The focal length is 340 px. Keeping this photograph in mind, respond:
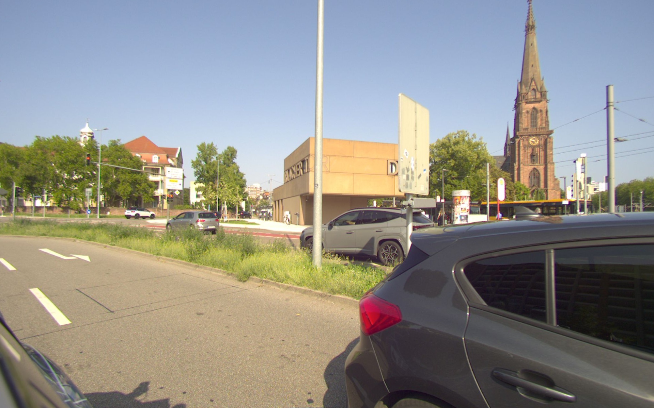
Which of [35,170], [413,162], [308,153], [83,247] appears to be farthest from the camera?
[35,170]

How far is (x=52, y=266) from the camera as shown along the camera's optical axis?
912cm

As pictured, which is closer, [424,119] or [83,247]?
[424,119]

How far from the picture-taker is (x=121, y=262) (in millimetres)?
9694

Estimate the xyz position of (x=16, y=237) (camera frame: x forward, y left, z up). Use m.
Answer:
(17.70, 15.92, -1.73)

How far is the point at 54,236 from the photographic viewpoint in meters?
16.8

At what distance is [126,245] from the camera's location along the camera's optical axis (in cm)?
1196

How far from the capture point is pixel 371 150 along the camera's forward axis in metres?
30.5

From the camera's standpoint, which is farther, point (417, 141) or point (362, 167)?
point (362, 167)

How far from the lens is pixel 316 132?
7.43 meters

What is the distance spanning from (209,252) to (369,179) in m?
23.2

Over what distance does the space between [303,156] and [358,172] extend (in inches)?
209

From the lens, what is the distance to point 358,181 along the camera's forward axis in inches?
1187

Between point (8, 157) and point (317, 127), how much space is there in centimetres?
10190

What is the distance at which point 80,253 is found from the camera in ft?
38.6

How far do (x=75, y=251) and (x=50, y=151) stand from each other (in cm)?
8796

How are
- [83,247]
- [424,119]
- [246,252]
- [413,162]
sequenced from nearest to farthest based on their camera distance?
[413,162] < [424,119] < [246,252] < [83,247]

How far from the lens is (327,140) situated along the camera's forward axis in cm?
2938

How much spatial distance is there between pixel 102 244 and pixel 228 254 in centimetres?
872

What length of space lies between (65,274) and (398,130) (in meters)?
8.16

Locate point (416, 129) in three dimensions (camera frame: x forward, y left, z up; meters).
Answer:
(5.94, -1.66, 1.24)

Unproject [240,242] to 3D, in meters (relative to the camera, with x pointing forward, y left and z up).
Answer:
(8.84, 2.11, -1.01)

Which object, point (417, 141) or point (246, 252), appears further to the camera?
point (246, 252)
